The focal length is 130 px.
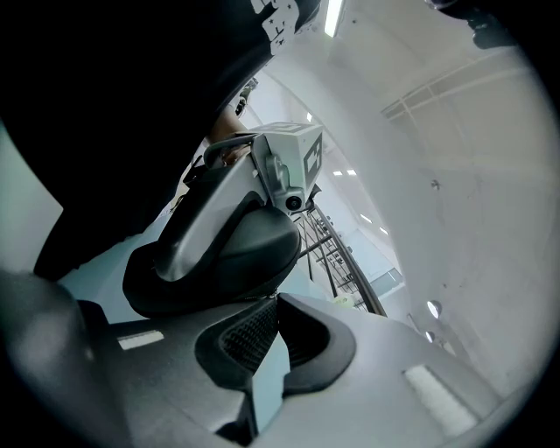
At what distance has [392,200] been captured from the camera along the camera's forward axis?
8.526 feet

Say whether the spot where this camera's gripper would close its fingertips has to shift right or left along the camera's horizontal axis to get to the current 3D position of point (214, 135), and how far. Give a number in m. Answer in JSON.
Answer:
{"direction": "left", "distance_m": 0.092}

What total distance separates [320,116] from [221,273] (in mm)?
3431

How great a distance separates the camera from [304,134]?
4.58 inches

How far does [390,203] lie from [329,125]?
2.339 meters

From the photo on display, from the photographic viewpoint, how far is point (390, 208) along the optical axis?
2734 mm

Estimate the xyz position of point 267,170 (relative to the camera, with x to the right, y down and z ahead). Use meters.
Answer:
(-0.013, -0.057, 0.126)

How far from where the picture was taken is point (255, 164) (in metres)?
0.116

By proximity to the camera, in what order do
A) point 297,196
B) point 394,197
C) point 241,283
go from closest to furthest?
point 241,283, point 297,196, point 394,197

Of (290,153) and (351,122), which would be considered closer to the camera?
(290,153)

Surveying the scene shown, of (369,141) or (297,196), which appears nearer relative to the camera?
(297,196)

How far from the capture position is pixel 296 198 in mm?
148

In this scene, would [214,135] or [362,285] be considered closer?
[214,135]

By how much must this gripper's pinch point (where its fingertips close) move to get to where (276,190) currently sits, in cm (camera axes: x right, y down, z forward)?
(0.3, -9.2, 3.2)

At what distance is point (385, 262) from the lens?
495.9 cm

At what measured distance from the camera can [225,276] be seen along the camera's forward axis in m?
0.096

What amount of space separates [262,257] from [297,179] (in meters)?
0.092

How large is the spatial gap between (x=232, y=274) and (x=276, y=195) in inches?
3.61

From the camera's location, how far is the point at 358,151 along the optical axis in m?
2.434

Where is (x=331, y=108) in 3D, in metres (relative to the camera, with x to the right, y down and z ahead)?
(1.079, -2.482, 2.127)

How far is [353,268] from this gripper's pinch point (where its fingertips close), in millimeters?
1008

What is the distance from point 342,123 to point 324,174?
15.173 ft

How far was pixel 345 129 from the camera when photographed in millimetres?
2283

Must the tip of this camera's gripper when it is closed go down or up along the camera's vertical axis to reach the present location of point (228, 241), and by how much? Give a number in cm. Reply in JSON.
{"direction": "up", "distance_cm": 4.1}

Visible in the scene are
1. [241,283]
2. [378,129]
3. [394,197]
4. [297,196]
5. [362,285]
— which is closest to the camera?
[241,283]

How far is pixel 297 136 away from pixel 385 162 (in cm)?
339.0

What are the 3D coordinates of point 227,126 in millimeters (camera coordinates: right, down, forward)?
(-79, -150, 162)
